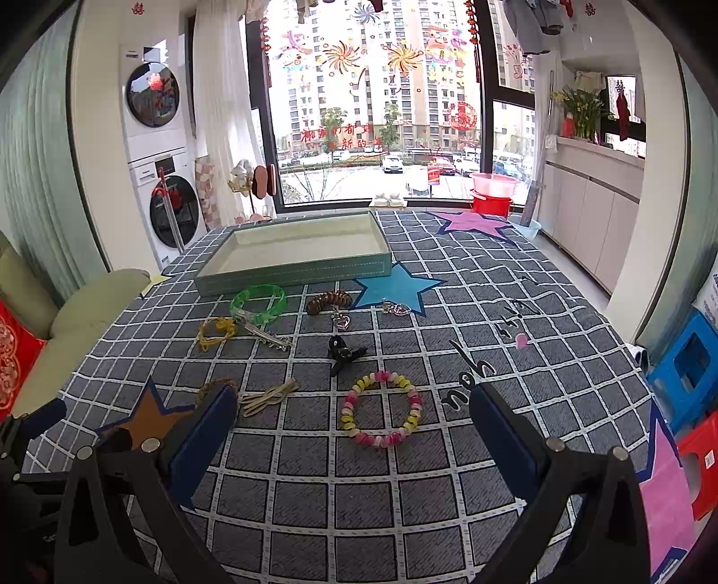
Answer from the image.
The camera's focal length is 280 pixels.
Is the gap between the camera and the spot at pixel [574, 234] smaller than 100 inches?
yes
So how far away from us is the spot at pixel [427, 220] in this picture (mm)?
565 millimeters
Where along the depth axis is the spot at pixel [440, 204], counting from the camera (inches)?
80.6 inches
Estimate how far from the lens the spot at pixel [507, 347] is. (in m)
0.249 meters
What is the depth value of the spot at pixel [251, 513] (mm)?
140 millimeters
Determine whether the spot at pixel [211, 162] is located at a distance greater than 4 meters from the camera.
no
